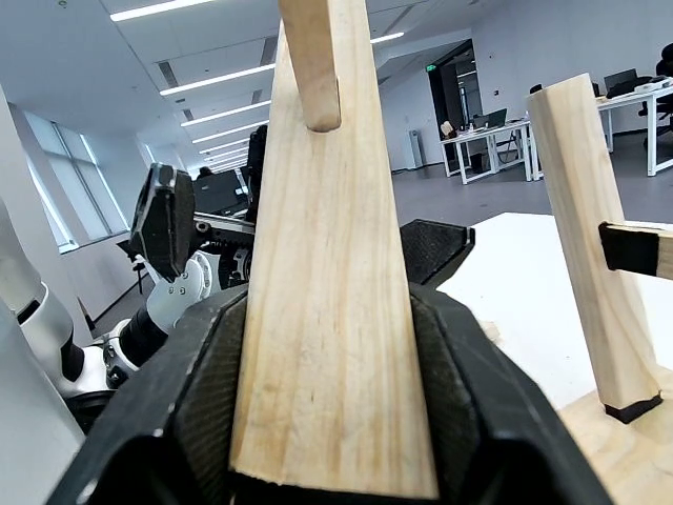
Point (x=362, y=379) or point (x=160, y=324): which one is farther away from the camera?
point (x=160, y=324)
What's the range from the camera to point (x=604, y=377)? Answer in cm. Number only.
20.7
Is point (x=305, y=86) nearer the camera than point (x=568, y=244) is? Answer yes or no.
yes
